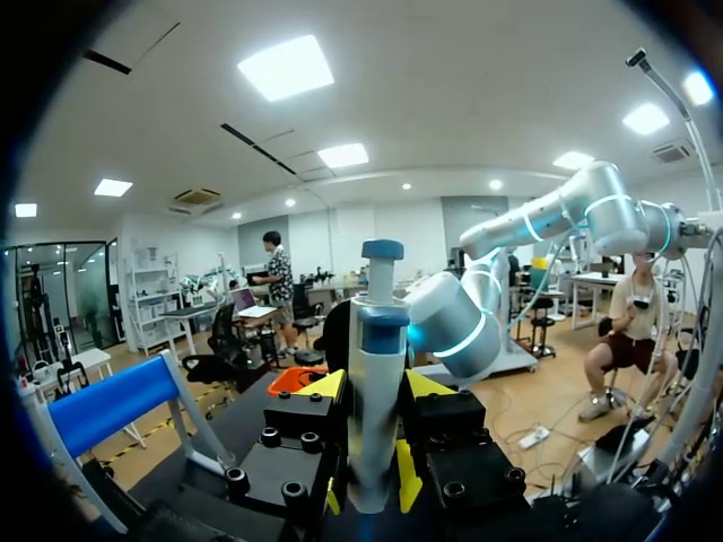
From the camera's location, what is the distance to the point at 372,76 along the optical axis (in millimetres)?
1380

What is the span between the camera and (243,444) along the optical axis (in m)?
0.40

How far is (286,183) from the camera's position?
365.0cm

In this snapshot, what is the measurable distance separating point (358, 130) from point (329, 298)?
2680 mm

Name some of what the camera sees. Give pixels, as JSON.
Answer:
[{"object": "blue plunger button", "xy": [383, 248]}]

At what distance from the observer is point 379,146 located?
2.76 m

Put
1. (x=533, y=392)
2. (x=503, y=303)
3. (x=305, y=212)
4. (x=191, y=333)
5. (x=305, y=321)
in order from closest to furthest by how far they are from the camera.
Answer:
(x=533, y=392), (x=503, y=303), (x=305, y=321), (x=191, y=333), (x=305, y=212)

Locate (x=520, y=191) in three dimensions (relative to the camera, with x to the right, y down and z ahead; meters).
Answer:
(3.359, -2.075, 4.443)

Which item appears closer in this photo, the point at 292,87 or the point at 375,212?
the point at 292,87

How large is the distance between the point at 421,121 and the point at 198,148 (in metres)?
2.50

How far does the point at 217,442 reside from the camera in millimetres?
289

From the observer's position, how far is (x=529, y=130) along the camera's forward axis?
201.2cm

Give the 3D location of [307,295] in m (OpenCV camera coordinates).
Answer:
(-1.119, 0.226, 4.021)

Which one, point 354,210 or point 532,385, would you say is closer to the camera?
point 532,385

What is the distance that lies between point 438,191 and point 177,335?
6.11 m

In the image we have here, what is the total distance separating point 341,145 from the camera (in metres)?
2.62

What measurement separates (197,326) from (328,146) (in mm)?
4449

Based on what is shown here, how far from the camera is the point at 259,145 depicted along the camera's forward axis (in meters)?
2.20
